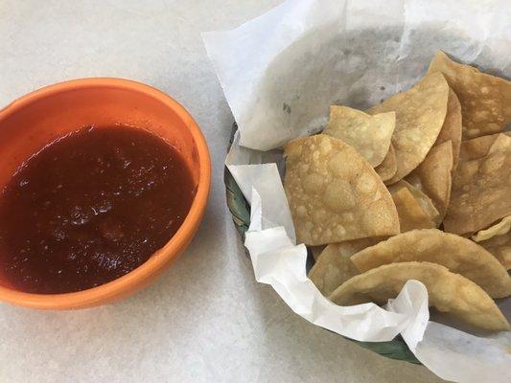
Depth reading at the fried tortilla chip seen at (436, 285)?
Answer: Around 18.3 in.
